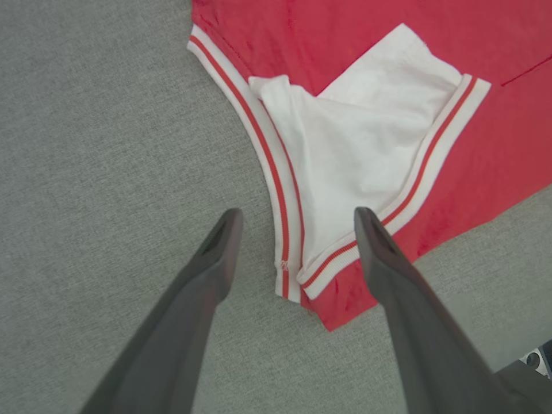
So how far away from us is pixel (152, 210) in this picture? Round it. 17 centimetres
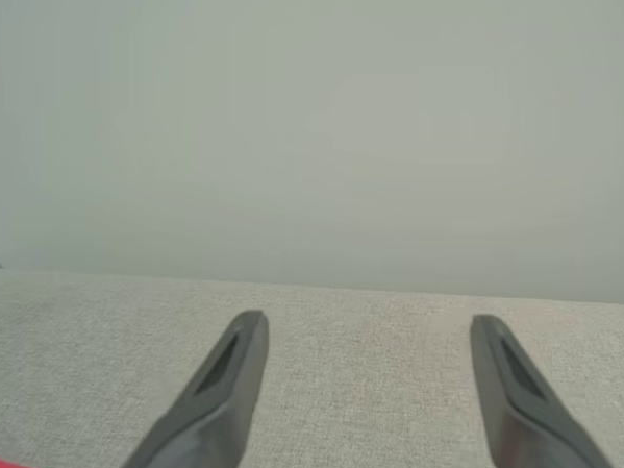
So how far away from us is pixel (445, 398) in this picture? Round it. 32 centimetres
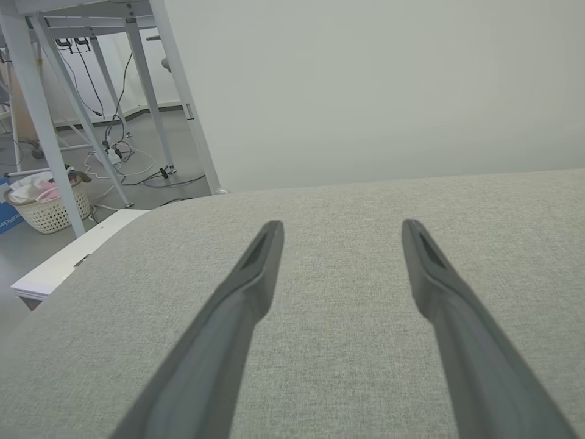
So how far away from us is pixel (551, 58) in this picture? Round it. 48 centimetres
